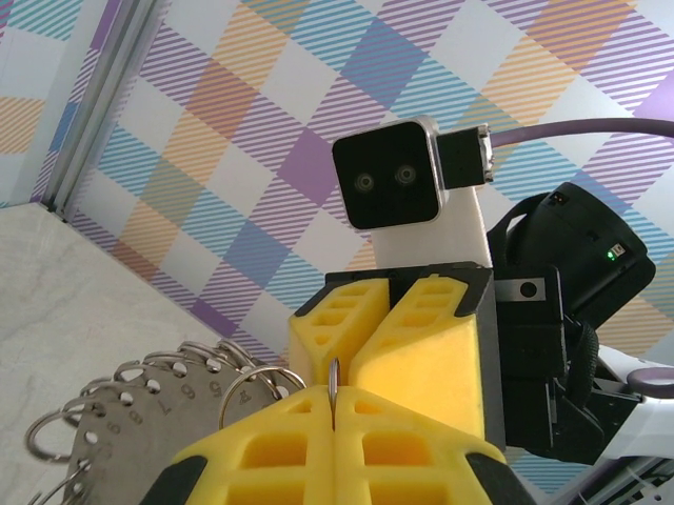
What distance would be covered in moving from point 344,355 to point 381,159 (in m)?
0.086

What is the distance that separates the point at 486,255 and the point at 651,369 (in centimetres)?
18.8

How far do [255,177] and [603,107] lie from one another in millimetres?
500

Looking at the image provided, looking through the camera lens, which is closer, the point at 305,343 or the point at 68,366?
the point at 305,343

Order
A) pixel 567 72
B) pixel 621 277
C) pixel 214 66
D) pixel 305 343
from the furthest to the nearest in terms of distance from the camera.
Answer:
pixel 214 66 > pixel 567 72 > pixel 621 277 > pixel 305 343

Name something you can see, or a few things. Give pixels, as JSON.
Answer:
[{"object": "thin grey metal keyring", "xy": [123, 385]}]

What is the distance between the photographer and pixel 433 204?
0.164m

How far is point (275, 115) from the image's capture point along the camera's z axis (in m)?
0.624

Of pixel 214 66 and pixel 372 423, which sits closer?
pixel 372 423

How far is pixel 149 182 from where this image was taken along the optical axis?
69.1 centimetres

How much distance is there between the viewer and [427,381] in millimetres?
101

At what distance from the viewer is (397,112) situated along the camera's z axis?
591mm

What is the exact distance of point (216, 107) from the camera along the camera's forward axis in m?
0.636

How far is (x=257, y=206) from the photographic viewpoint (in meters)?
0.668

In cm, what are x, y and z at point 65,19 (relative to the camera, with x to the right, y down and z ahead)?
(-34.0, -30.1, 52.4)

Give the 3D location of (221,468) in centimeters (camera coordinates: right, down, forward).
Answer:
(-1.6, 3.2, 6.1)

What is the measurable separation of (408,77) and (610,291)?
0.446m

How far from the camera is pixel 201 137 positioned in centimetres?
65.3
